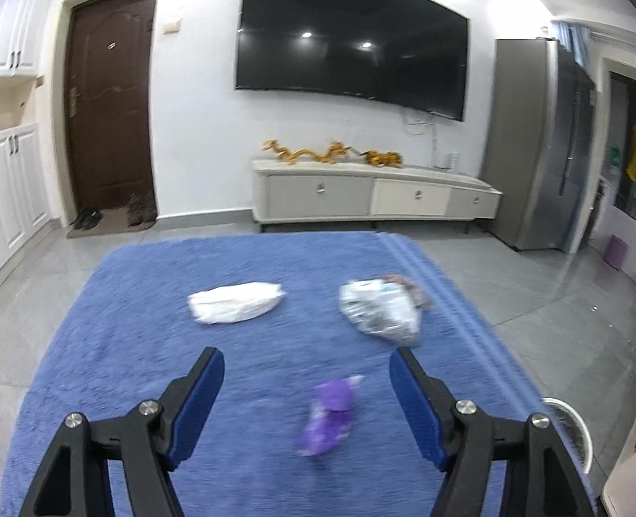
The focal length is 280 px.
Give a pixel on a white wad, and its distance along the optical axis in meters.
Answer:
(236, 304), 0.312 meters

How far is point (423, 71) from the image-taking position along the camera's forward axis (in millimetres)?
1444

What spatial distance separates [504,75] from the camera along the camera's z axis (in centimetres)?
151.6

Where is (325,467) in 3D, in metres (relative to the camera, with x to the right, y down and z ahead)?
(0.007, 0.161, 0.175)

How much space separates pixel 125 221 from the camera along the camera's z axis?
5.436 ft

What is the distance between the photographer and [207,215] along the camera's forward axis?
5.308 ft

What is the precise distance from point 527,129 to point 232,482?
2376mm

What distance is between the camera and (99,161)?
165.7 centimetres

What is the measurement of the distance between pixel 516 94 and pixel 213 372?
247.2 centimetres

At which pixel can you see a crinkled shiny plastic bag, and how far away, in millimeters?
(380, 312), 302 millimeters

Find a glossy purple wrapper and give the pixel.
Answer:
[329, 416]

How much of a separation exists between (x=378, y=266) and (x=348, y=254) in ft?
0.181

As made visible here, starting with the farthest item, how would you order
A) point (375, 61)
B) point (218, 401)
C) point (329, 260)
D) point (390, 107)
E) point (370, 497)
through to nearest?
point (390, 107)
point (375, 61)
point (329, 260)
point (218, 401)
point (370, 497)

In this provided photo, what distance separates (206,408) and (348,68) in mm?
1715

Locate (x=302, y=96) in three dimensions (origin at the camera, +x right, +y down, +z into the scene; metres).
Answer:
(-0.078, -0.931, 1.424)

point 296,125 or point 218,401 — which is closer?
point 218,401

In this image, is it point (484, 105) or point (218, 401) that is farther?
point (484, 105)

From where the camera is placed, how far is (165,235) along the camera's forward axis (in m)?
1.531

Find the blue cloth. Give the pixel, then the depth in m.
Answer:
[137, 315], 0.300 m

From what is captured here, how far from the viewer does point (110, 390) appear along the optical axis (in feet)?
0.659

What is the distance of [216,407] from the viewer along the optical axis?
0.697 feet
